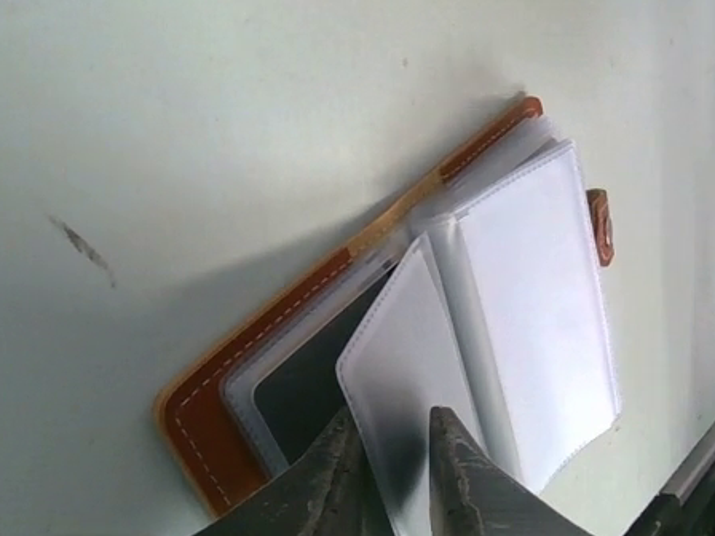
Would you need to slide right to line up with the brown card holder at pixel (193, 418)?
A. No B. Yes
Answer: A
